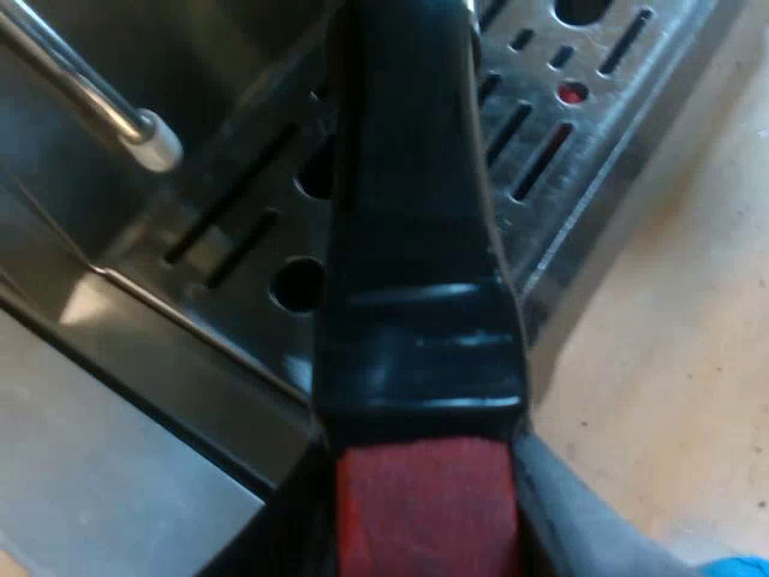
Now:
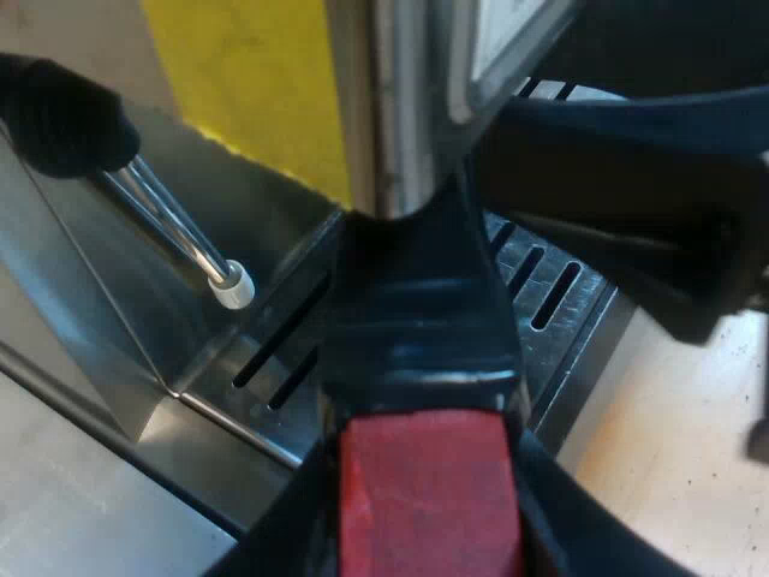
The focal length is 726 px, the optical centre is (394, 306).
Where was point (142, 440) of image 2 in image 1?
[62, 320]
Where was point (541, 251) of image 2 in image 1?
[528, 109]
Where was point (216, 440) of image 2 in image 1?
[148, 323]
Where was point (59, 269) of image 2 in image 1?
out of view
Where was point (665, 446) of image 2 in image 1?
[658, 334]
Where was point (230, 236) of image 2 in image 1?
[149, 80]
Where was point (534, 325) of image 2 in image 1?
[513, 196]
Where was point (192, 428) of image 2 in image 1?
[119, 309]
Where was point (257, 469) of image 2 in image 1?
[191, 355]
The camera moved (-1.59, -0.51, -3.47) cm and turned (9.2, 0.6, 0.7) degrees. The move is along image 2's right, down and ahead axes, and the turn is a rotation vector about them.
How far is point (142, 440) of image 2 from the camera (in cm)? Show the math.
In image 1: (62, 320)
Lens distortion: small
Corrected for the turn = (62, 320) rotated by (-9.2, -0.6, -0.7) degrees = (48, 443)
Shift in x = 48 - 142 = -94 px
Pixels from centre = 48 - 394 = -346 px
Depth = (focal length * move right - pixels from centre * move ahead) / shift = (726 * (-1.59) - (-346) * (-3.47)) / (-94) = (-1154.34 - 1200.62) / (-94) = -2354.96 / (-94) = 25.1 cm
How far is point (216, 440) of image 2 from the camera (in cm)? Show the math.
In image 1: (148, 323)
Lens distortion: small
Corrected for the turn = (148, 323) rotated by (-9.2, -0.6, -0.7) degrees = (136, 445)
Shift in x = 136 - 216 = -80 px
Pixels from centre = 136 - 394 = -258 px
Depth = (focal length * move right - pixels from centre * move ahead) / shift = (726 * (-1.59) - (-258) * (-3.47)) / (-80) = (-1154.34 - 895.26) / (-80) = -2049.6 / (-80) = 25.6 cm
